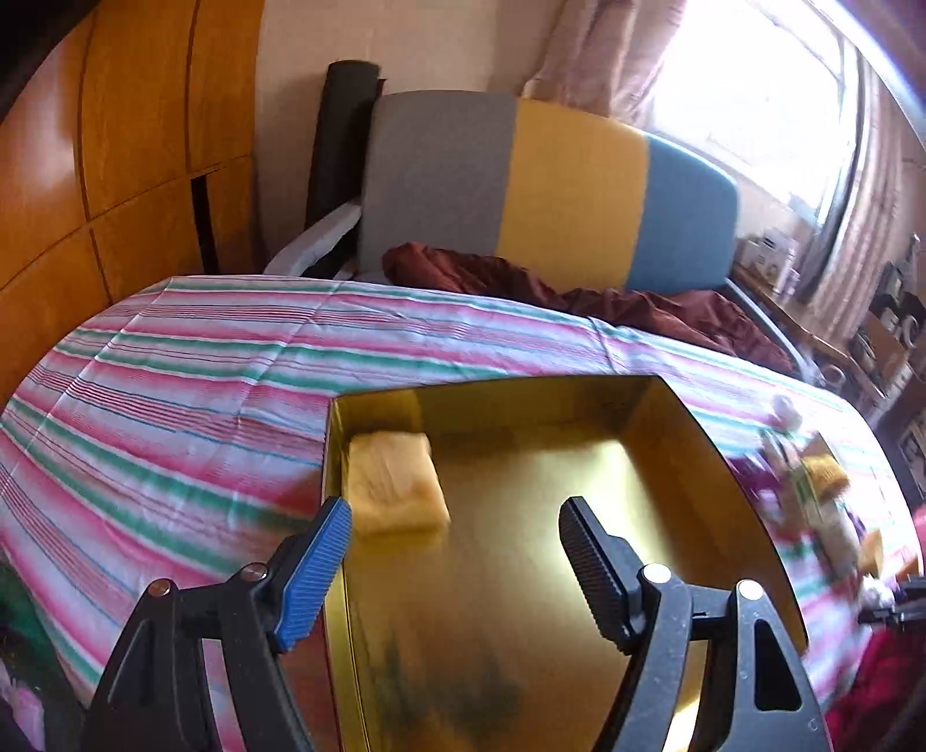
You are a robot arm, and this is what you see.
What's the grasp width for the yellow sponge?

roughly 5.6 centimetres

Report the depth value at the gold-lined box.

roughly 26.6 centimetres

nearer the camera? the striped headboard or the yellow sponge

the yellow sponge

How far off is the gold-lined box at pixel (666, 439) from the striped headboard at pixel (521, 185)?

roughly 76.4 centimetres

